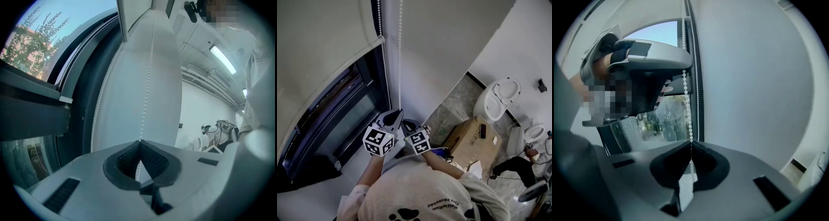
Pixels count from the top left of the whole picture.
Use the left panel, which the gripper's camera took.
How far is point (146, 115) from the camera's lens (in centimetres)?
15.6

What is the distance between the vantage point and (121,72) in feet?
0.553

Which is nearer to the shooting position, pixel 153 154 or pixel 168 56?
pixel 153 154

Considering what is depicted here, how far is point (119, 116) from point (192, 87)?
2.618 meters

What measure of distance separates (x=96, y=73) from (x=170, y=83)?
0.198 meters

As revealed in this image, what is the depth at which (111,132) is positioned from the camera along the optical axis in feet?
0.504

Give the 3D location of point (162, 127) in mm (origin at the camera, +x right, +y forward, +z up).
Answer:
(60, 152, -44)

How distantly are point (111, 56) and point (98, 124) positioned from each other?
0.206 metres

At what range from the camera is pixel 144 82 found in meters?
0.163

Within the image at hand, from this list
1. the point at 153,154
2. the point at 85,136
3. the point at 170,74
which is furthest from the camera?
the point at 170,74

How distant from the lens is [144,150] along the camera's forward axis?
88mm

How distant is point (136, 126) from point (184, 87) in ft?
7.639

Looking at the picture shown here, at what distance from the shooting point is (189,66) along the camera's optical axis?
1276 millimetres

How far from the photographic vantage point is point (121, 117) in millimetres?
156

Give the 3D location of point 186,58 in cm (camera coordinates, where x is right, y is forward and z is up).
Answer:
(131.4, 122.2, 139.2)

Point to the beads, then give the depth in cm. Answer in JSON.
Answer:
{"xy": [149, 75], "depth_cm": 16.8}

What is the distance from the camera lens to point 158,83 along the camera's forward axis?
0.538 feet

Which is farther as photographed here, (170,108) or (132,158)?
(170,108)
